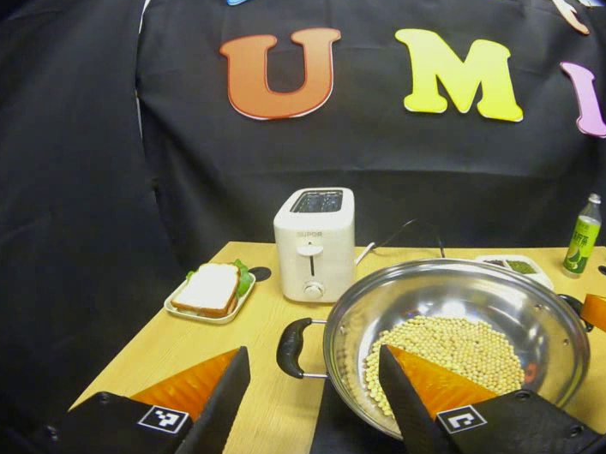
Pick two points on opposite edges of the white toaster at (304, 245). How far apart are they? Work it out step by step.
True size ~ 11.4 cm
Edge pixels: (277, 246), (354, 244)
Apparent size = sqrt((354 - 277)**2 + (246 - 244)**2) = 77 px
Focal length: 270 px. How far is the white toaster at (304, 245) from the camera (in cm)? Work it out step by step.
Distance from the camera = focal length * true size / apparent size = 270 * 11.4 / 77 = 40.0 cm
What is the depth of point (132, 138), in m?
0.551
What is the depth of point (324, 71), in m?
0.556
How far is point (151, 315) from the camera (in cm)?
64.8
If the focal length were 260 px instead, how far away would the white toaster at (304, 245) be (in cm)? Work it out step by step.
Distance from the camera = focal length * true size / apparent size = 260 * 11.4 / 77 = 38.5 cm
